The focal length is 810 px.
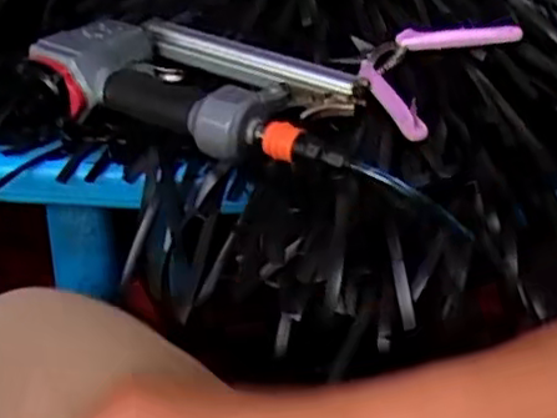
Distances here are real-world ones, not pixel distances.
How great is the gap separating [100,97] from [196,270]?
16.8cm

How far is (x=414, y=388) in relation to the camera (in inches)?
11.68

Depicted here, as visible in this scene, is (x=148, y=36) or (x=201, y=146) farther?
(x=148, y=36)

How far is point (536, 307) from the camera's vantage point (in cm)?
58.4

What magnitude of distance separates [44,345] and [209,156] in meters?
0.217

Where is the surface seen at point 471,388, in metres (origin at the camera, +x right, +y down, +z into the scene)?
(0.071, 0.066, 0.301)

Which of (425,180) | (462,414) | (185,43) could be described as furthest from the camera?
(185,43)

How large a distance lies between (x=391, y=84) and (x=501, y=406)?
0.405m

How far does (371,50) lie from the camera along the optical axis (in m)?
0.696

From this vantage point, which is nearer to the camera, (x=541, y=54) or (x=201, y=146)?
(x=201, y=146)

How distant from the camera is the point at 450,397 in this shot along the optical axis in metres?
0.295

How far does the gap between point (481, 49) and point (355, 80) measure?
0.370ft

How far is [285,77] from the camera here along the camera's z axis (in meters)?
0.666

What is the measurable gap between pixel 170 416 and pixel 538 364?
0.143 metres

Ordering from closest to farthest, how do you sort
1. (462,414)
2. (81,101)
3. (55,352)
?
(462,414) → (55,352) → (81,101)

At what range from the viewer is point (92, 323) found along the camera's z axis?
450 mm

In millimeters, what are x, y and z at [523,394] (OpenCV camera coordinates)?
(92, 69, 304)

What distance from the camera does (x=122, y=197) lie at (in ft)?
2.067

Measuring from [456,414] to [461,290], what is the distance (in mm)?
280

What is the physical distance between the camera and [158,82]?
65.7 centimetres

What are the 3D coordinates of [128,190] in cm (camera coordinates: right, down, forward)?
(-11.5, -1.4, 62.2)

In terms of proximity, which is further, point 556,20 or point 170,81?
point 556,20

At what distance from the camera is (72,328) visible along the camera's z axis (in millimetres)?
447
